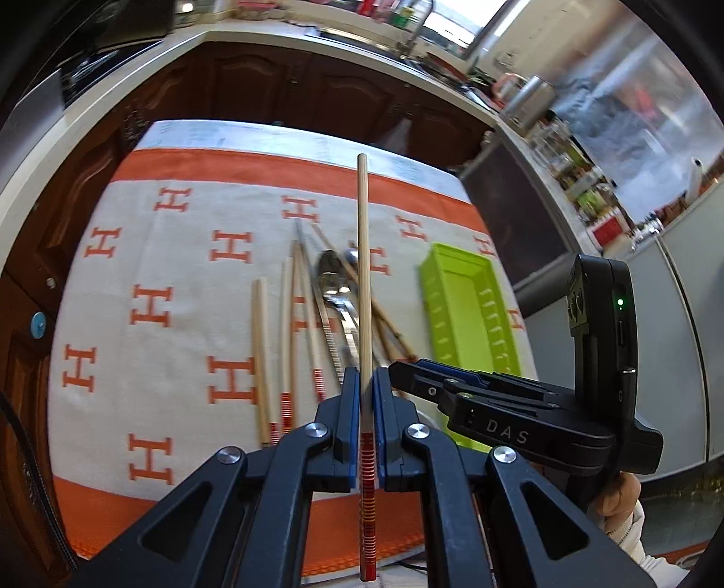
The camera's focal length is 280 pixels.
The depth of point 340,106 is 30.3 inches.
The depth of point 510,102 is 32.6 inches.
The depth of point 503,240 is 33.3 inches.
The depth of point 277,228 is 12.7 inches.
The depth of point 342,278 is 12.4 inches.
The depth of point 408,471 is 2.6 inches.
